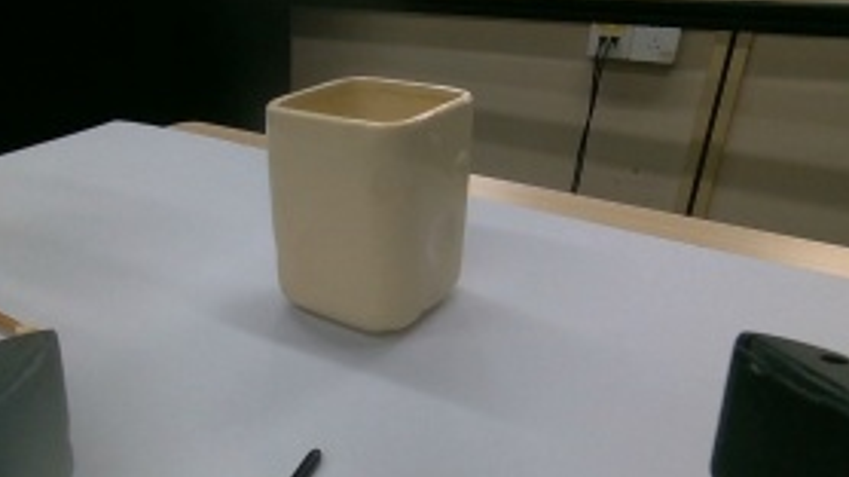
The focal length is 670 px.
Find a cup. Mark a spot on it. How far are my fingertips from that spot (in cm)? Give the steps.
Where the fingertips would meet: pixel (380, 345), depth ≈ 11.2 cm
Cup: pixel (368, 133), depth ≈ 28.2 cm
Forward = object depth - fingertip depth = 28.2 - 11.2 = 17.0 cm
Right of the fingertips ≈ 0.8 cm
Down from the fingertips ≈ -8.0 cm
Distance = √(forward² + right² + down²) = √(17.0² + 0.8² + (-8.0)²) = 18.8 cm
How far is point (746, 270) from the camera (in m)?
0.39
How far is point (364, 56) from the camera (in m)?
1.70
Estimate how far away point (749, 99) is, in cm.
128.1
